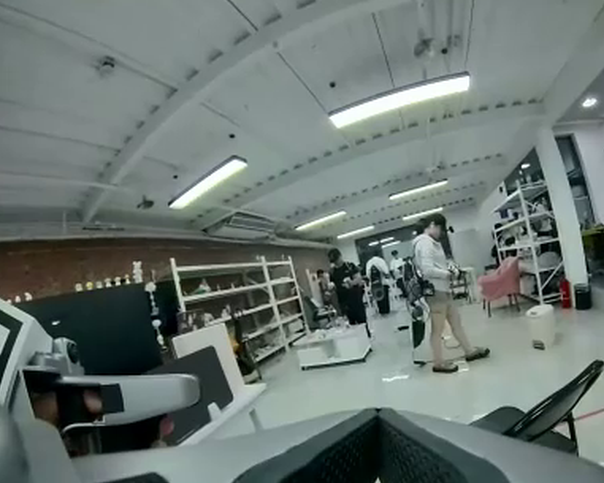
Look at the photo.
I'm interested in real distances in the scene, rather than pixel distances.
Give me the direct distance from point <422, 358> to point <484, 98>.
~315 cm
Give the pixel coordinates of a chair.
<554, 404>
